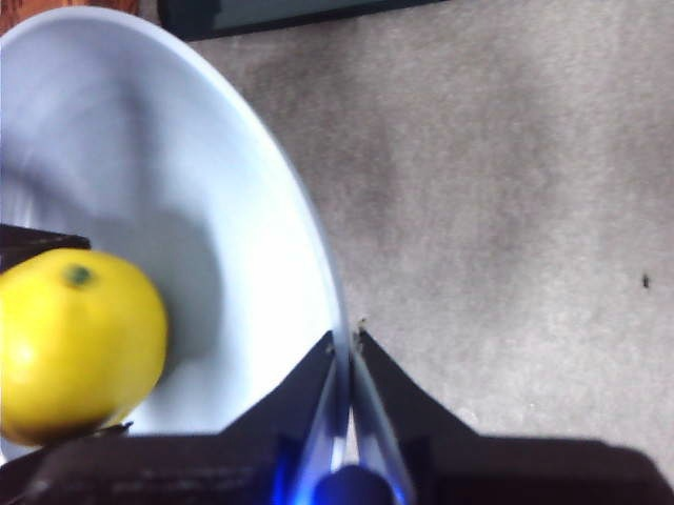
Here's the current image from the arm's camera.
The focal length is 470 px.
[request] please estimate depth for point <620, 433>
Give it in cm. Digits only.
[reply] 19.0
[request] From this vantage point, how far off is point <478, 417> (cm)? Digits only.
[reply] 21.8
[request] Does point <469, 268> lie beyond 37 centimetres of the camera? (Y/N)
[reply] N
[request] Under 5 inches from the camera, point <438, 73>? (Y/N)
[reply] N
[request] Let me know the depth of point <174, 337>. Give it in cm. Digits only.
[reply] 18.9
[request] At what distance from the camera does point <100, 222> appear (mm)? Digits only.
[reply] 193
